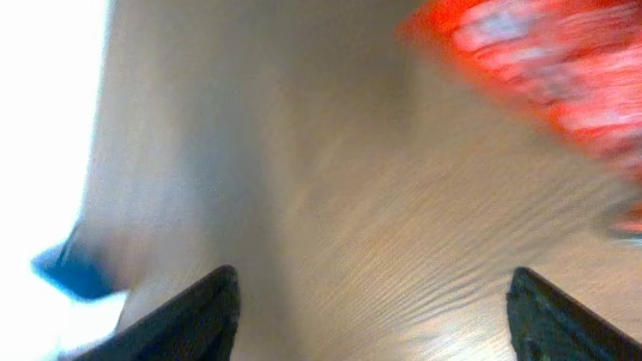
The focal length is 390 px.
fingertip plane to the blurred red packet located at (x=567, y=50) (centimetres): 8
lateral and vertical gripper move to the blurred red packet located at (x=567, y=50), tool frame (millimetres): right 76; up 42
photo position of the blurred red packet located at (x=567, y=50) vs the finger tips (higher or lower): higher
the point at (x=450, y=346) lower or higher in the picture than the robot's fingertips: lower
